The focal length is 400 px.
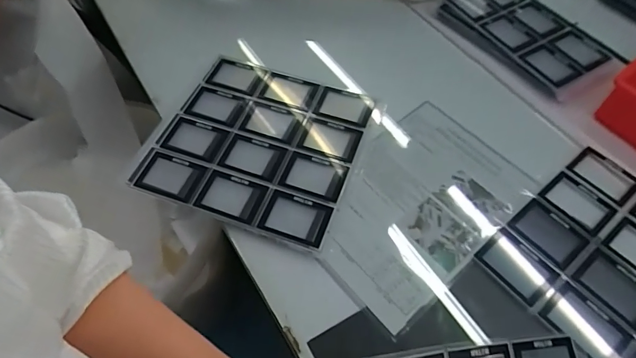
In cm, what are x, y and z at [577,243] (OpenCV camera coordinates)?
(32.6, 8.2, 50.4)

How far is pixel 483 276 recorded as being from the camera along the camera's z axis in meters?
0.49

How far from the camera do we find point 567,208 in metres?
0.53

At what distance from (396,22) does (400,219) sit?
0.45 m

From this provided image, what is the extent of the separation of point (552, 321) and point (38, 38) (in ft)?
3.03

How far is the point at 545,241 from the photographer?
506 millimetres

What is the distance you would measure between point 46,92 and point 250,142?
0.50 m

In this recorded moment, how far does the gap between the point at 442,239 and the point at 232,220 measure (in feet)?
0.89

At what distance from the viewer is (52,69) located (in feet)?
2.52

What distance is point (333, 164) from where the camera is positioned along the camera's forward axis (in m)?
0.56

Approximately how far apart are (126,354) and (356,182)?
344mm

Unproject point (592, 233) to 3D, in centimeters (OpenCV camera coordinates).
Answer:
(34.9, 6.9, 50.8)

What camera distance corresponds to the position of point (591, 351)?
44.4cm

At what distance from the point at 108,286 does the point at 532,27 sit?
2.429 feet

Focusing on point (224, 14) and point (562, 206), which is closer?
point (562, 206)

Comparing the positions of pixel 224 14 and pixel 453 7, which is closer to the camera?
pixel 453 7

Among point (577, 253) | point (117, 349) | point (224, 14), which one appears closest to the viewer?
point (117, 349)

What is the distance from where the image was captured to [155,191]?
21.27 inches

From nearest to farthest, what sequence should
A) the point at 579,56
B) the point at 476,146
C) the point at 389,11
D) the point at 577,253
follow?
the point at 577,253 → the point at 476,146 → the point at 579,56 → the point at 389,11

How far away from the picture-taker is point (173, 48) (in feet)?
3.47

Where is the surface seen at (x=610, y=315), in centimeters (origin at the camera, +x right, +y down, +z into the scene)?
(33.6, 15.7, 46.0)

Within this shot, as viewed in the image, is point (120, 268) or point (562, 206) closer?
point (120, 268)

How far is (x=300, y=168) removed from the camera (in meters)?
0.55
